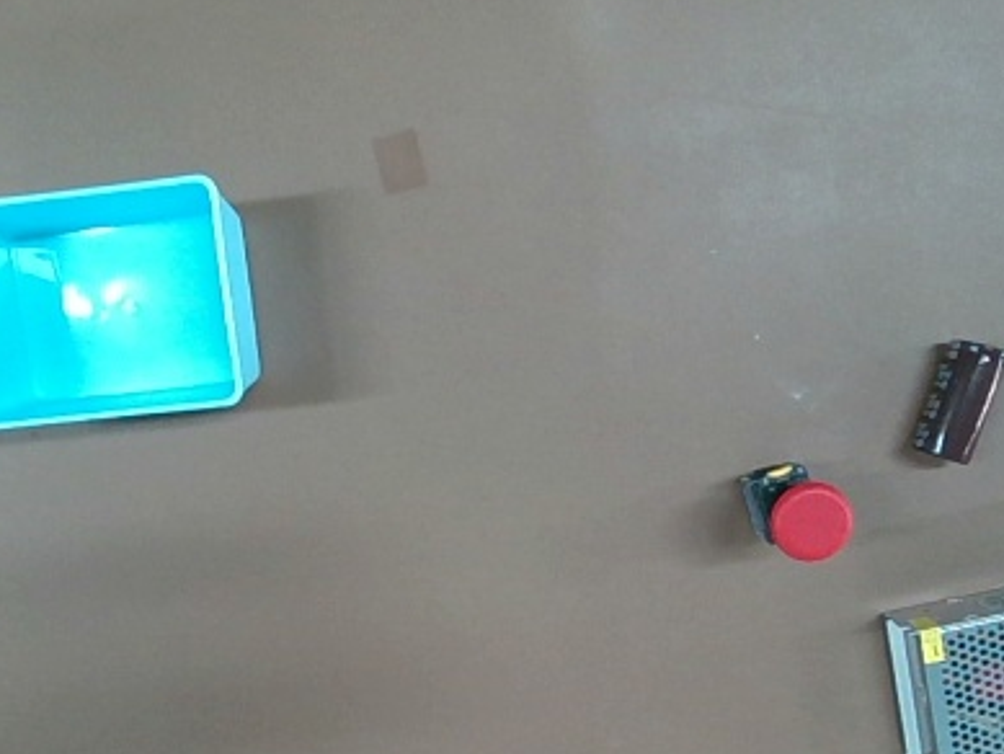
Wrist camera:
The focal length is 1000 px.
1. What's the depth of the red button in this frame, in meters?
About 0.476 m.
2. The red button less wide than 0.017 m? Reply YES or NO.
NO
